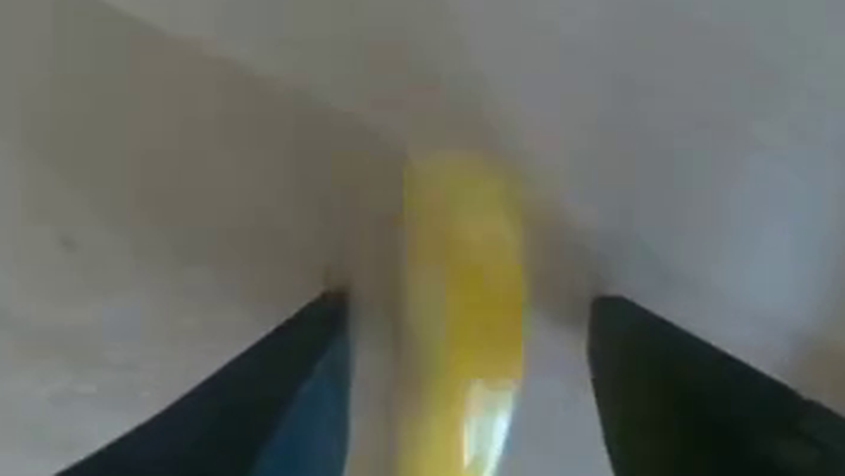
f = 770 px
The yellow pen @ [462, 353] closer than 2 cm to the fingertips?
yep

